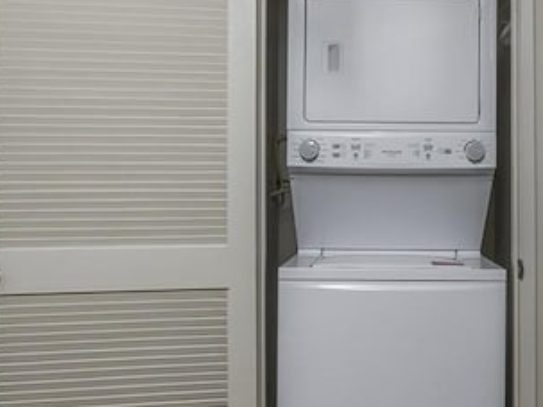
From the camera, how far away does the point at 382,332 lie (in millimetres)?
1687

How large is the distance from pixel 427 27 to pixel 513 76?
1.21 feet

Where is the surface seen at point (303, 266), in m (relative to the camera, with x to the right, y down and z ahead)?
(0.11, 0.19, 1.79)

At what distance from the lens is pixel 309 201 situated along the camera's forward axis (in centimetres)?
203

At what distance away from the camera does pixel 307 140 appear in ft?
6.23

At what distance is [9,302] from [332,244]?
3.20 ft

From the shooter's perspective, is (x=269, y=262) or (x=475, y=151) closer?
(x=475, y=151)

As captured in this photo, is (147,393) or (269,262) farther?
(269,262)

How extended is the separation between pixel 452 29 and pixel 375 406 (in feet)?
4.01

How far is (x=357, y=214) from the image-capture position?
203 cm

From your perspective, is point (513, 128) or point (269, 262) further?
point (269, 262)

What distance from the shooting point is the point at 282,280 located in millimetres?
1759

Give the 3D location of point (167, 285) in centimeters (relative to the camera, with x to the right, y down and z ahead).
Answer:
(-27, 23, 168)

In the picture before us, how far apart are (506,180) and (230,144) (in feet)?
3.54

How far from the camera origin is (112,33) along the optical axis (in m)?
1.68

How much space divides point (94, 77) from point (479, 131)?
1.15m

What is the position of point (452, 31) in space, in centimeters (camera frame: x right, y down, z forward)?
(60, -57, 187)

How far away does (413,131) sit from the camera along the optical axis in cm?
186

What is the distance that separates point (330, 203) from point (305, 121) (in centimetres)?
30

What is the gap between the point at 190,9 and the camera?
167 centimetres

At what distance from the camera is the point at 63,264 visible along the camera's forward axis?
1686mm
